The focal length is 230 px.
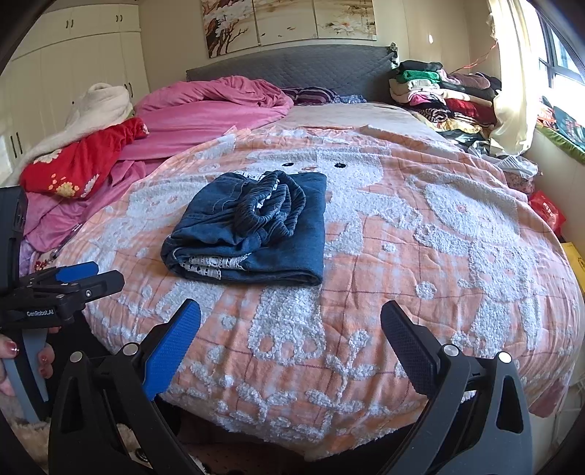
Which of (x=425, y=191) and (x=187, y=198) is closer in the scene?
(x=425, y=191)

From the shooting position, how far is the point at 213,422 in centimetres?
17.9

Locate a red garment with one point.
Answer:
[80,161]

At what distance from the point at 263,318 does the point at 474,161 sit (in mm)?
615

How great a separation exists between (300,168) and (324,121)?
622mm

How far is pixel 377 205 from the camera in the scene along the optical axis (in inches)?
12.57

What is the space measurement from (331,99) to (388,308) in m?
1.964

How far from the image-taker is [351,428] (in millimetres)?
140

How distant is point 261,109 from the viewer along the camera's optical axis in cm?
96.6

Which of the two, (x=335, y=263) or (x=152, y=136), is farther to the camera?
(x=152, y=136)

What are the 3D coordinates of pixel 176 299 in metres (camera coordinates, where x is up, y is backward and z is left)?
(-0.069, -0.233, 0.133)

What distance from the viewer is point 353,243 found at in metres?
0.259

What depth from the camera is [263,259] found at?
0.751 feet

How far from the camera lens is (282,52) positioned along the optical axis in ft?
5.254

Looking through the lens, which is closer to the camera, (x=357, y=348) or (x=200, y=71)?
(x=357, y=348)

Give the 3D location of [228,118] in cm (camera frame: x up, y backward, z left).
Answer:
(50.6, -81.3, 25.8)

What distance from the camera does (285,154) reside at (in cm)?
51.3

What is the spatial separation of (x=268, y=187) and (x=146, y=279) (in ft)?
0.672
